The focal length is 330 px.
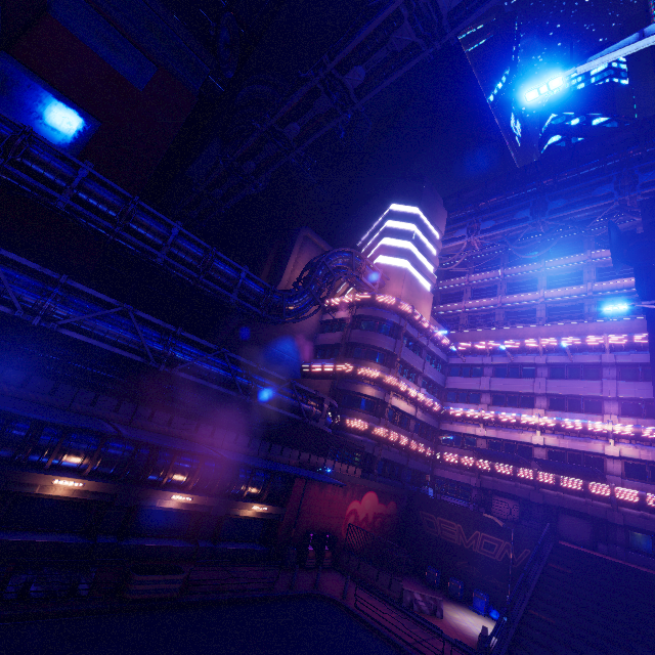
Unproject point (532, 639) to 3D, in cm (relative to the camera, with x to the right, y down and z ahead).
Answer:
(1023, 1554, 1633)

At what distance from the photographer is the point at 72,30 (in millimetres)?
25859

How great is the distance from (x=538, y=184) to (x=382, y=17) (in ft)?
125

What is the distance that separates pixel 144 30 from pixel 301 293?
2838 cm

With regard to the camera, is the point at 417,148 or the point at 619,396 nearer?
the point at 619,396

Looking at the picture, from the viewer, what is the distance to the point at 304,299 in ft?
88.5

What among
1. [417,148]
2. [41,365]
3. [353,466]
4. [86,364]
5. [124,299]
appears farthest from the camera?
[417,148]

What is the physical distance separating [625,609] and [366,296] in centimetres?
2652

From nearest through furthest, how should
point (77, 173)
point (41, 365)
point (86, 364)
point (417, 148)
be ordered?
1. point (41, 365)
2. point (86, 364)
3. point (77, 173)
4. point (417, 148)

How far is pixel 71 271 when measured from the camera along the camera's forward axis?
77.5 feet

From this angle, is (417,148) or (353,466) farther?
(417,148)

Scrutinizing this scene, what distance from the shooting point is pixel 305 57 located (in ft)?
166

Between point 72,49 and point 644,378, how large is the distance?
172 feet

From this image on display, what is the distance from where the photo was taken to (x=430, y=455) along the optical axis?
1332 inches

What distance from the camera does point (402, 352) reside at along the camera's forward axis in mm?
32125

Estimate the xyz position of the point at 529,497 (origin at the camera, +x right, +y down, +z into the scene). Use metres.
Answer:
(17.18, 14.48, 27.83)

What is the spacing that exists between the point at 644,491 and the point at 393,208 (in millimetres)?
33866

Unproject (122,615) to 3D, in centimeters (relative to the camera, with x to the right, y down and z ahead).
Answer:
(-732, 1027, 1168)

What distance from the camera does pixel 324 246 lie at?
3831 cm

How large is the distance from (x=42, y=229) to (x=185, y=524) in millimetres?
22423

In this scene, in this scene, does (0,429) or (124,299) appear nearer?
(0,429)

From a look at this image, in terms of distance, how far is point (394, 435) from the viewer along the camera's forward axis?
29391mm

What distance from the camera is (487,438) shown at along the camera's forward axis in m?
32.6
